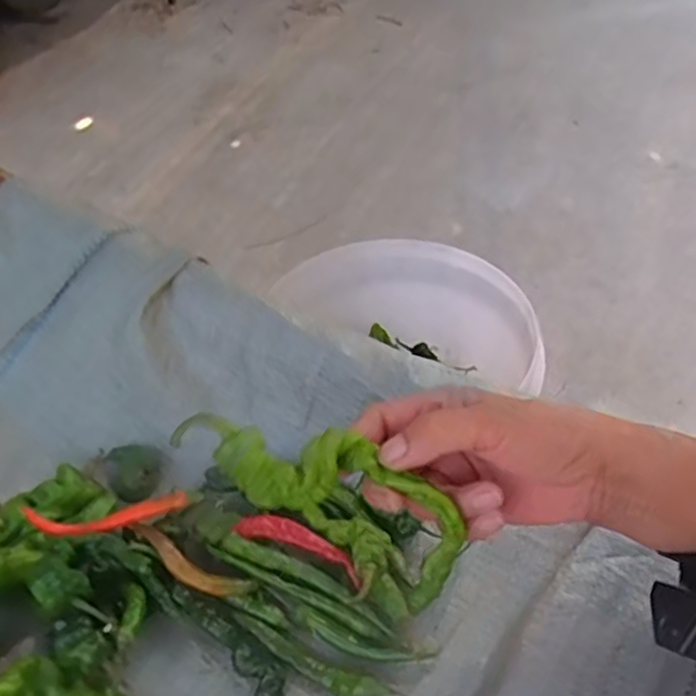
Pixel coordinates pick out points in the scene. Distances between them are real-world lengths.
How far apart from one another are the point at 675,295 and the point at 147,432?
47.94 inches

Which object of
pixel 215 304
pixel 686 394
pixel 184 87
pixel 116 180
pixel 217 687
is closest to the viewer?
pixel 217 687

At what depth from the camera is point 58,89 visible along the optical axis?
2.183 meters

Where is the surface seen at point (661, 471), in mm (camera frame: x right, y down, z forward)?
(154, 61, 329)

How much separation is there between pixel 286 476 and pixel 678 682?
0.794 ft

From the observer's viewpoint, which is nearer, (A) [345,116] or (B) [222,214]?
(B) [222,214]

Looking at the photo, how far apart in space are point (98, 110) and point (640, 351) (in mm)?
1637

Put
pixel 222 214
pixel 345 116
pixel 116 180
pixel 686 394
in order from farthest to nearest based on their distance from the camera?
pixel 345 116 > pixel 116 180 > pixel 222 214 > pixel 686 394

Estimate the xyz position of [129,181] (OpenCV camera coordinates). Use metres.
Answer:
(-0.548, -0.417, 1.675)

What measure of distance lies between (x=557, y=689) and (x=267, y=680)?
0.527ft

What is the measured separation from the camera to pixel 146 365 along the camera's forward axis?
1.593ft

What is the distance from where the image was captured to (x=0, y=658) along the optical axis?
39.3cm

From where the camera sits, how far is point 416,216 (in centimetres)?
147.5

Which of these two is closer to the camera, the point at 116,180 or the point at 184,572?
the point at 184,572

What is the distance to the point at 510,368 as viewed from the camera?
64.4cm

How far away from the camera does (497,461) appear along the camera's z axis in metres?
0.325

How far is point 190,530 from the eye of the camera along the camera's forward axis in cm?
44.3

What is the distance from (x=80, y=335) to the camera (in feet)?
1.599

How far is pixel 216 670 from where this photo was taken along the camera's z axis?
1.300 ft

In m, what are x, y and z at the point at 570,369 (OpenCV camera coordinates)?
(0.395, 0.038, 1.185)

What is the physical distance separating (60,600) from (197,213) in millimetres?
1270

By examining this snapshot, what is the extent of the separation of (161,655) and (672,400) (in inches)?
40.59

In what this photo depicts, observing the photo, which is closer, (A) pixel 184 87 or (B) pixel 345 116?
(B) pixel 345 116
